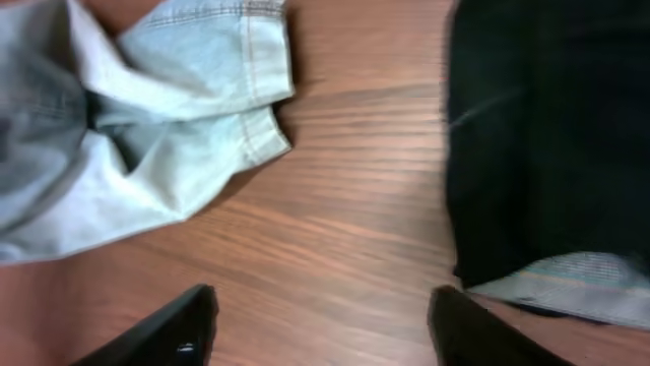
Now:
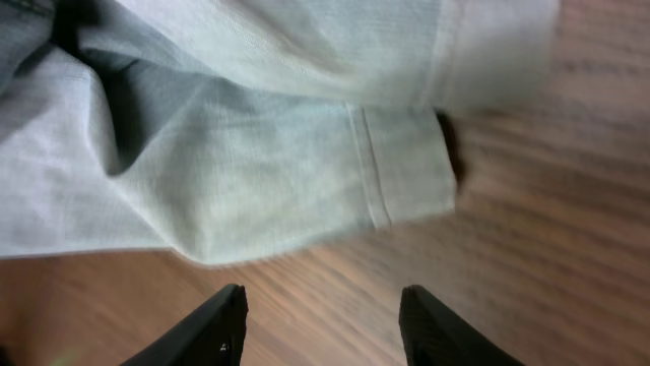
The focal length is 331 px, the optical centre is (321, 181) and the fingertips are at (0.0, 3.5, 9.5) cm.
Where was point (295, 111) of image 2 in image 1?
[216, 126]
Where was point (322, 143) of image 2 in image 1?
[228, 135]
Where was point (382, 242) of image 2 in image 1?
[261, 187]
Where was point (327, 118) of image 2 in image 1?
[230, 124]
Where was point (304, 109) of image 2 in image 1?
[219, 123]
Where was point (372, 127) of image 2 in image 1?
[245, 120]
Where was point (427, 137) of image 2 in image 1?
[264, 116]
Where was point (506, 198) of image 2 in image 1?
[315, 144]
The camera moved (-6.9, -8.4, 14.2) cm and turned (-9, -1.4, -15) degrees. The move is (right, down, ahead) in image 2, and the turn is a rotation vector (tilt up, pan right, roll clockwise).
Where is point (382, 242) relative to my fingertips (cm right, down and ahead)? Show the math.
Match in image 1: (261, 187)
Lens distortion: small
Without the rotation = (261, 187) rotated by (9, 1.4, 15) degrees = (276, 120)
Shift in y = 120 - 242 = -122 px
Pixels from centre = 120 - 181 = -61 px
Depth = (focal length × move down - pixels from centre × move ahead) / shift = (331 × (-8.4) - (-61) × 14.2) / (-122) = (-2780.4 - (-866.2)) / (-122) = -1914.2 / (-122) = 15.7 cm
Right of the camera = (x - centre x) × depth / focal length = (382 - 321) × 15.7 / 331 = 2.9 cm
Down from the camera = (y - centre y) × depth / focal length = (242 - 181) × 15.7 / 331 = 2.9 cm
From the fingertips = (right, down, depth) - fingertips = (2.9, 2.9, 15.7) - (0.0, 3.5, 9.5) = (2.9, -0.6, 6.2) cm
If I closed now, would that point be between the fingertips? no
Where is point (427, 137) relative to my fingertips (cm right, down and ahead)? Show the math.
Match in image 1: (264, 116)
Lens distortion: small
Without the rotation = (264, 116) rotated by (9, 1.4, 15) degrees = (296, 48)
Shift in x = 296 - 427 = -131 px
Pixels from centre = 296 - 321 = -25 px
Depth = (focal length × move right - pixels from centre × move ahead) / shift = (331 × (-6.9) - (-25) × 14.2) / (-131) = (-2283.9 - (-355)) / (-131) = -1928.9 / (-131) = 14.7 cm
Right of the camera = (x - centre x) × depth / focal length = (427 - 321) × 14.7 / 331 = 4.7 cm
Down from the camera = (y - centre y) × depth / focal length = (137 - 181) × 14.7 / 331 = -2.0 cm
From the fingertips = (right, down, depth) - fingertips = (4.7, -2.0, 14.7) - (0.0, 3.5, 9.5) = (4.7, -5.5, 5.2) cm
If I closed now, would that point be between the fingertips? no
